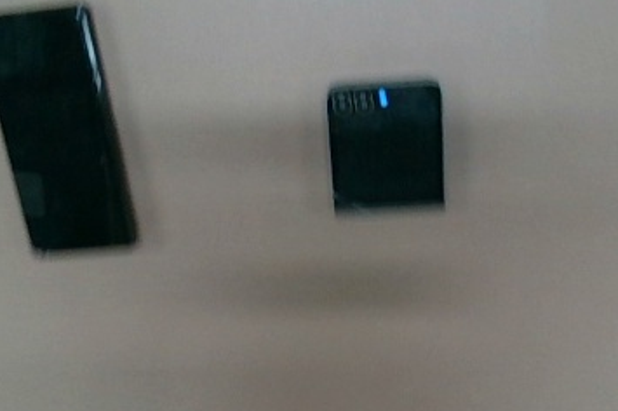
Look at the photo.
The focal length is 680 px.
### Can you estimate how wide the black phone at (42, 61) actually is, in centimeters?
7.4 centimeters

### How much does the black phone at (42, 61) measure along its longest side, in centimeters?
15.3 centimeters

